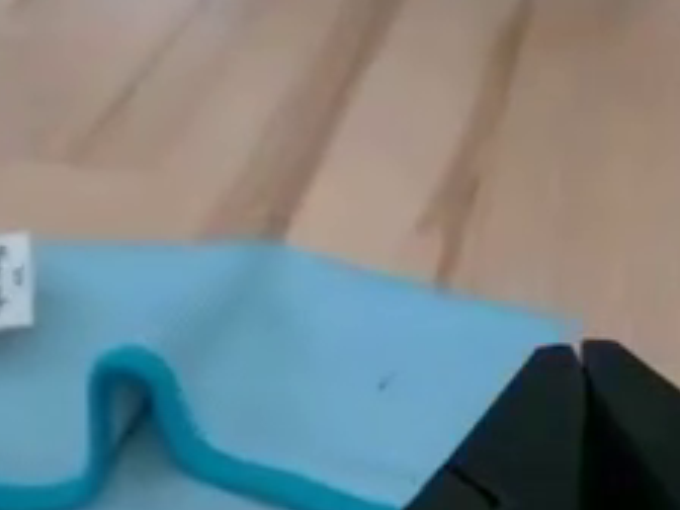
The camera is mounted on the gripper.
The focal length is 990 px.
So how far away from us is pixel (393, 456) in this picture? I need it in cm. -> 21.6 cm
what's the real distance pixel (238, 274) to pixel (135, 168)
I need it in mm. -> 65 mm
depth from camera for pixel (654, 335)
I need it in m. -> 0.241 m
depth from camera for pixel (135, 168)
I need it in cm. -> 30.2 cm
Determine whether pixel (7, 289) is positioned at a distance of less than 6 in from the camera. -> no
